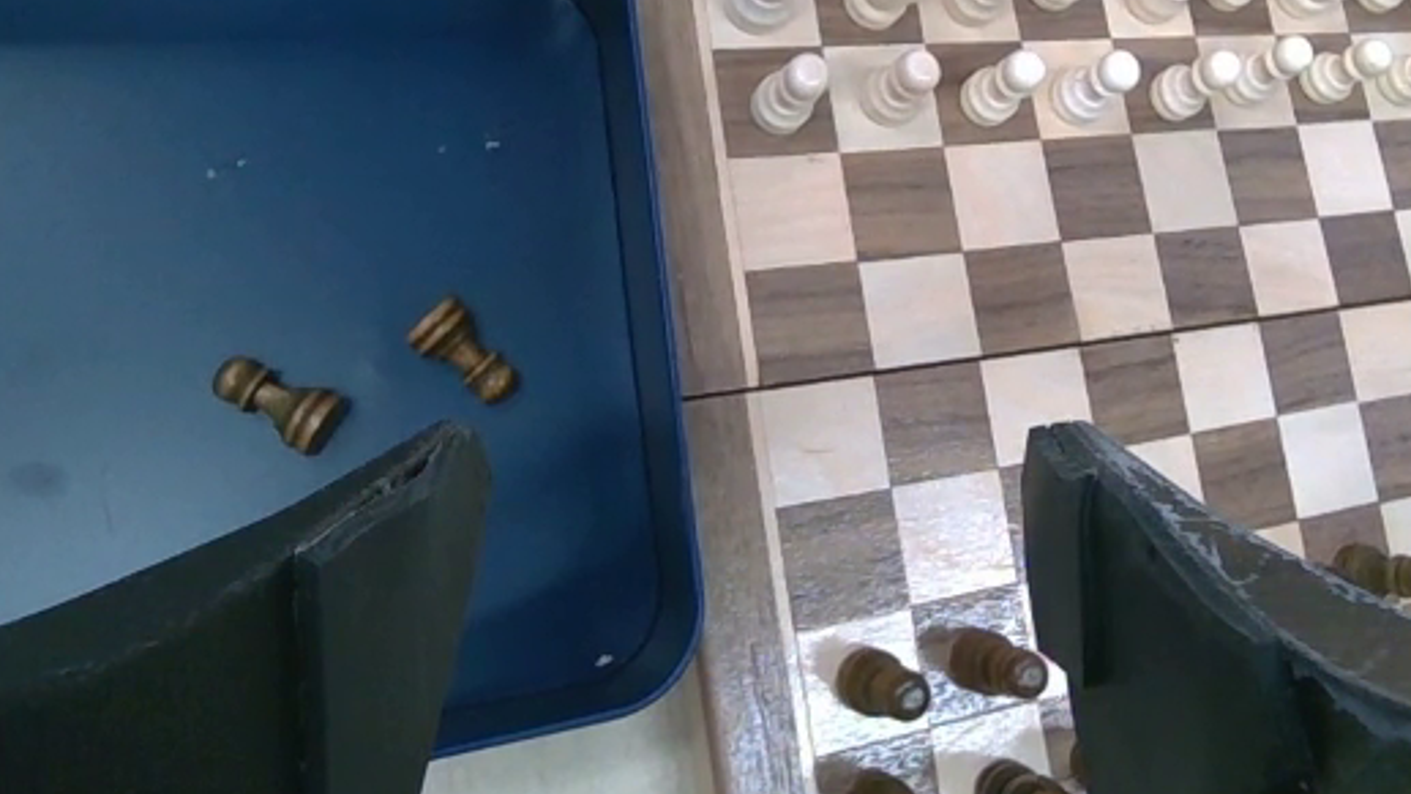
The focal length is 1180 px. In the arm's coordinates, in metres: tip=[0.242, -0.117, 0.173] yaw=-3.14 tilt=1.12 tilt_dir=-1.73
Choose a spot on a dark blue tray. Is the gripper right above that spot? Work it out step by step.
Dark blue tray: pixel (110, 124)
Where the gripper would land: (598, 510)
Gap right in the picture ≈ -0.120 m
Gap up in the picture ≈ 0.086 m
Picture right, in the arm's axes = (cos(yaw), sin(yaw)) = (cos(-3.14), sin(-3.14)) = (-1.000, -0.002)
Picture up, in the arm's axes = (-sin(yaw), cos(yaw)) = (0.002, -1.000)
Move = gap right × picture right + gap up × picture up = -0.120 × (-1.000, -0.002) + 0.086 × (0.002, -1.000) = (0.120, -0.086) m
Goal = tip + move = (0.242, -0.117) + (0.120, -0.086) = (0.362, -0.203) m
Distance to move = √(0.120² + (-0.086)²) = 0.148 m
Lined up (within 0.02 m)? 0.148 ≥ 0.02, so no
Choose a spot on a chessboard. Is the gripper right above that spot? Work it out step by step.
Chessboard: pixel (1218, 282)
Where the gripper would land: (598, 510)
Gap right in the picture ≈ 0.172 m
Gap up in the picture ≈ 0.067 m
Picture right, in the arm's axes = (cos(yaw), sin(yaw)) = (cos(-3.14), sin(-3.14)) = (-1.000, -0.002)
Picture up, in the arm's axes = (-sin(yaw), cos(yaw)) = (0.002, -1.000)
Move = gap right × picture right + gap up × picture up = 0.172 × (-1.000, -0.002) + 0.067 × (0.002, -1.000) = (-0.172, -0.067) m
Goal = tip + move = (0.242, -0.117) + (-0.172, -0.067) = (0.070, -0.184) m
Distance to move = √((-0.172)² + (-0.067)²) = 0.185 m
Lined up (within 0.02 m)? 0.185 ≥ 0.02, so no
